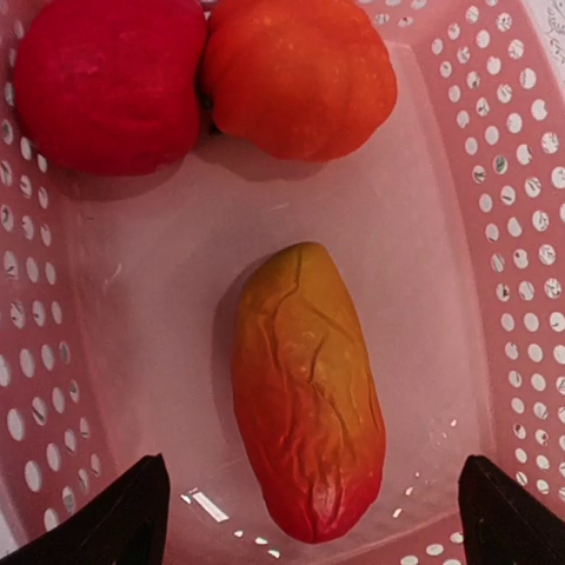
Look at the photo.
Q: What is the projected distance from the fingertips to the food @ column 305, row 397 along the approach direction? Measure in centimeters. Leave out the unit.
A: 3.4
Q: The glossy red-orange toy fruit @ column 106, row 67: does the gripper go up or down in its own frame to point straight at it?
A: up
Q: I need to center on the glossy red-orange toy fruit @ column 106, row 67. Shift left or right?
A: left
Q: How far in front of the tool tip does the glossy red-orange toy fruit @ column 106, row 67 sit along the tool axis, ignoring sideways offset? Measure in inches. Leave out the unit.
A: 2.0
